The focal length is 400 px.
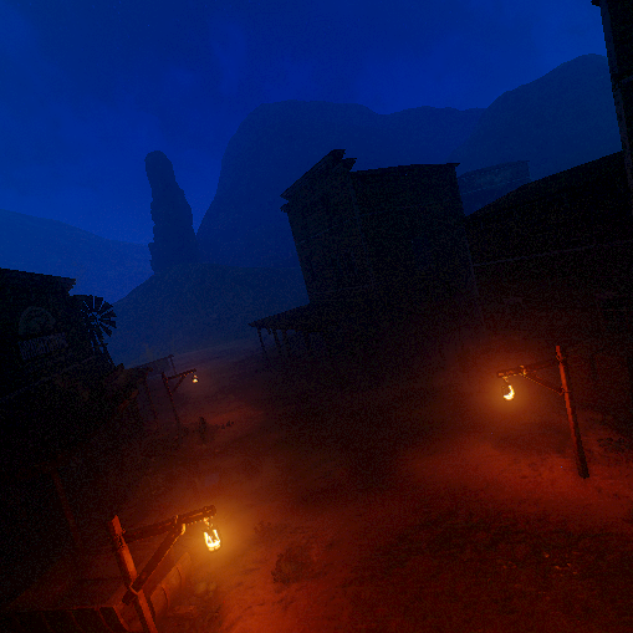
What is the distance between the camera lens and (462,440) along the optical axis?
12.7 metres

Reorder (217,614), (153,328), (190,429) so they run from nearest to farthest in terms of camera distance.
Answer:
(217,614) < (190,429) < (153,328)

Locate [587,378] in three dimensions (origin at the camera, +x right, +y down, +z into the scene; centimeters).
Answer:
(889, 204, 1237)

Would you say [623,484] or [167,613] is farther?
[623,484]

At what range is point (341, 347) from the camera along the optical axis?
83.4 ft

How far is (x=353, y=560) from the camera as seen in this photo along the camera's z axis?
891 centimetres

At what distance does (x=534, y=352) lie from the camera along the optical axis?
562 inches

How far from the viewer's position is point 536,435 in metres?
11.7

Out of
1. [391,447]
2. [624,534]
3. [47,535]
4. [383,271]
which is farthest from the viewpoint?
[383,271]

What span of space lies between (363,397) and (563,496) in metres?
11.1

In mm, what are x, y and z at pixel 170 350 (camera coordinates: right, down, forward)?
(-22455, 5266, 64131)

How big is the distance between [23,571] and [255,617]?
6.43 m

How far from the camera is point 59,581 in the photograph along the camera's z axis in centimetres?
913

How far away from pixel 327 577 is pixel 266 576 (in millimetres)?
1534

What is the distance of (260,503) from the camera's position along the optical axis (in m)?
12.5

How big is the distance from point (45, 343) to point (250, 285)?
51280 millimetres

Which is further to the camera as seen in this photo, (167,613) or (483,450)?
(483,450)

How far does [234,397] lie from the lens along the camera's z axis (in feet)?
86.0

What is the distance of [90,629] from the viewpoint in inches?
300

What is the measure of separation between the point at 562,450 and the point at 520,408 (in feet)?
10.4

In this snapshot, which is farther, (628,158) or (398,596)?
(628,158)

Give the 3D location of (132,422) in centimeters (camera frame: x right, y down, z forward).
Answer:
(-883, 513, 2007)

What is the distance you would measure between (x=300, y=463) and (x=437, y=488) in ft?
17.7
